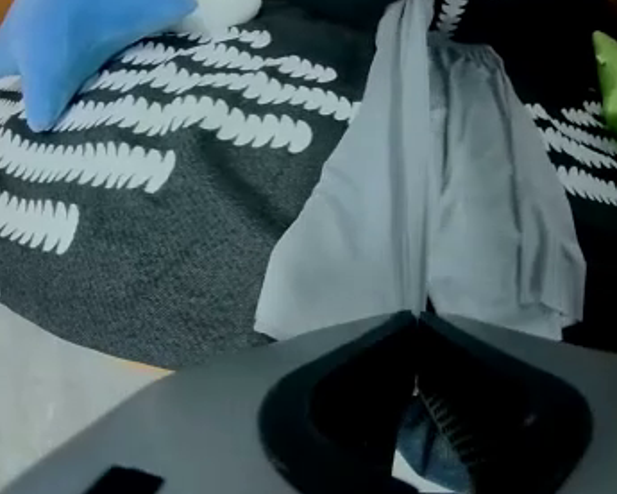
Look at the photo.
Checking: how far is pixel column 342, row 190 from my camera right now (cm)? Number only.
21.6
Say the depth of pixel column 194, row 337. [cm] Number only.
20.3
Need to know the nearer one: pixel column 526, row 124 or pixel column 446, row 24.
pixel column 526, row 124
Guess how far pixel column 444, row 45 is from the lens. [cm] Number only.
35.1
